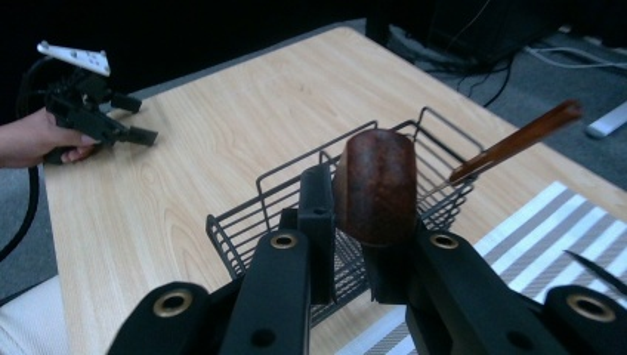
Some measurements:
point (357,80) depth:
56cm
distance between point (157,129) and point (417,53):
154cm
closer to camera (point (172,210) vs point (417,53)):
Point (172,210)
range to point (502,194):
39cm
